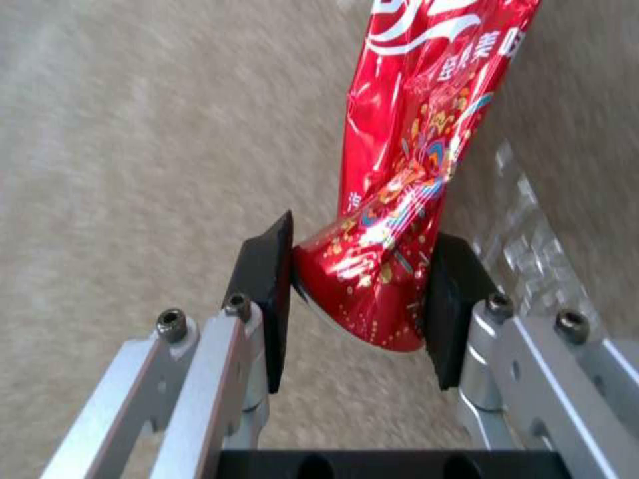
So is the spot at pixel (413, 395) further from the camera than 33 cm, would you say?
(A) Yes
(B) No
B
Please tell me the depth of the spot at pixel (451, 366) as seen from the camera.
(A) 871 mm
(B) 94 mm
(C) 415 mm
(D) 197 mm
B
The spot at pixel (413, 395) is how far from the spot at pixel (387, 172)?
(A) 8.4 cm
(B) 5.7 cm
A
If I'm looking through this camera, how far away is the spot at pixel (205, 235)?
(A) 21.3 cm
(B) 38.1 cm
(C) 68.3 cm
A
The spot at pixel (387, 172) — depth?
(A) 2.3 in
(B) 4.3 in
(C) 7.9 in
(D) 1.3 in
B
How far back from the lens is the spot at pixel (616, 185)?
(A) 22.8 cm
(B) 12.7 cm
B
